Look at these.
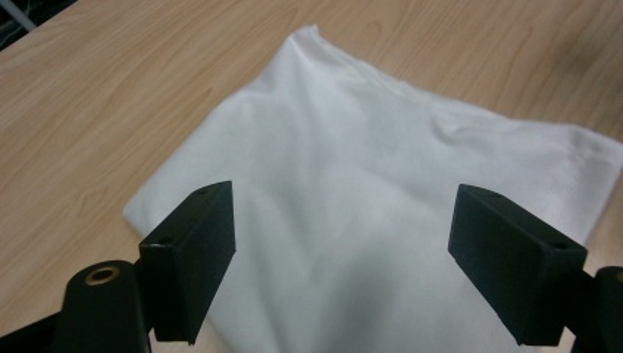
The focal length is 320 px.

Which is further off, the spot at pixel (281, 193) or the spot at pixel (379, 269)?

the spot at pixel (281, 193)

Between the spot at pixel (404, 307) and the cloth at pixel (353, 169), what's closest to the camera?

the spot at pixel (404, 307)

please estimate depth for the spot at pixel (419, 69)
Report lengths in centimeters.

approximately 21.0 centimeters

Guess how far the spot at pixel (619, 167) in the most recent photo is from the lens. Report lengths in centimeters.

approximately 12.6 centimeters

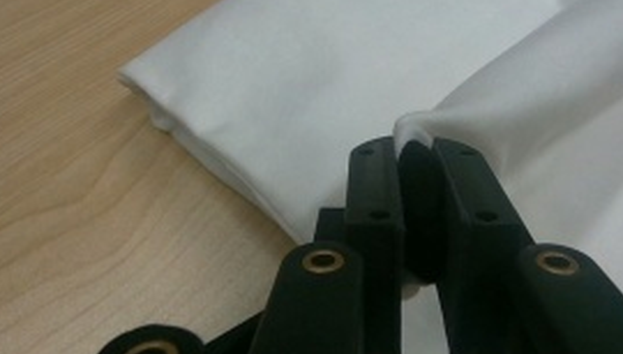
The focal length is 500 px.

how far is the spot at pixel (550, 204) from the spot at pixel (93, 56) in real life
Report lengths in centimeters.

approximately 18.5 centimeters

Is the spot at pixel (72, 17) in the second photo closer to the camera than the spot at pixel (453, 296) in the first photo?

no

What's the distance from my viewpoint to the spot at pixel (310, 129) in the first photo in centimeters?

approximately 16.9 centimeters

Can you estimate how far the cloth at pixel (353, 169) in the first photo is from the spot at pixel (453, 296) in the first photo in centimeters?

approximately 7.1 centimeters

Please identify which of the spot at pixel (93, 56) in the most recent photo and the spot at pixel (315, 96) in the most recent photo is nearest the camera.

the spot at pixel (315, 96) in the most recent photo

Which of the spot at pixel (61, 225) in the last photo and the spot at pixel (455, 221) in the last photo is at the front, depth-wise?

the spot at pixel (455, 221) in the last photo

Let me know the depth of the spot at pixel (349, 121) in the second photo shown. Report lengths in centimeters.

approximately 16.7 centimeters

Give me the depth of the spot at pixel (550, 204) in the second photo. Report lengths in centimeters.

approximately 15.6 centimeters

